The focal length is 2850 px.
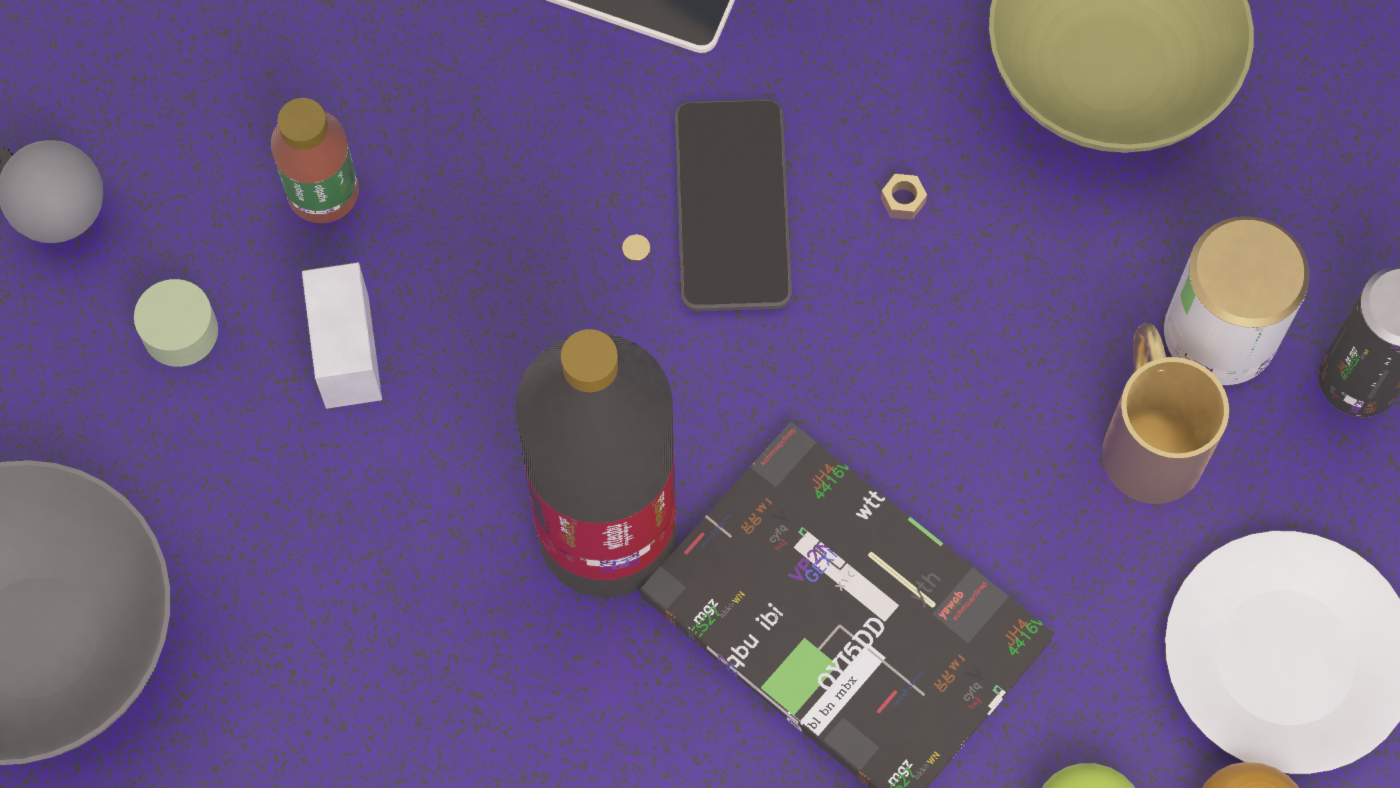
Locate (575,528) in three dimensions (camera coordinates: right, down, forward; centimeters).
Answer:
(-7.3, 7.9, 166.5)

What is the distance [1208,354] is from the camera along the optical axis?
5.901ft

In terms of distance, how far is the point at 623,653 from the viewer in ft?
5.84

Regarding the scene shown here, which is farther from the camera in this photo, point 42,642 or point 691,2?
point 691,2

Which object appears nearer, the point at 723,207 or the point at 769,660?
the point at 769,660

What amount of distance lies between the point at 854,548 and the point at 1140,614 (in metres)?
0.18

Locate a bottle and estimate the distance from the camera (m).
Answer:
(314,162), 1.806 m

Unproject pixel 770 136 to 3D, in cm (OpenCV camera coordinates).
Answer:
(4.7, -17.1, 189.5)

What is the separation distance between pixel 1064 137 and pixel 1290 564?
31.1cm

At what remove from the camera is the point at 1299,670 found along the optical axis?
1.77m

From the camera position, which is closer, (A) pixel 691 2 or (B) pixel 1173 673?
(B) pixel 1173 673

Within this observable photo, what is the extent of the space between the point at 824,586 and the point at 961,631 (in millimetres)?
89

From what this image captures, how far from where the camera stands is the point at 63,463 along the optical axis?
1825 mm

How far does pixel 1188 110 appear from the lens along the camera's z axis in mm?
1892

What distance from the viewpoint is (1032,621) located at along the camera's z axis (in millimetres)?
1770

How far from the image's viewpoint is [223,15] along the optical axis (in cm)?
193.6

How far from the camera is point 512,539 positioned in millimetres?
1807

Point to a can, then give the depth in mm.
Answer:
(1237, 298), 1745 mm

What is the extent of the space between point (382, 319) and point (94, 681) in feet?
0.97
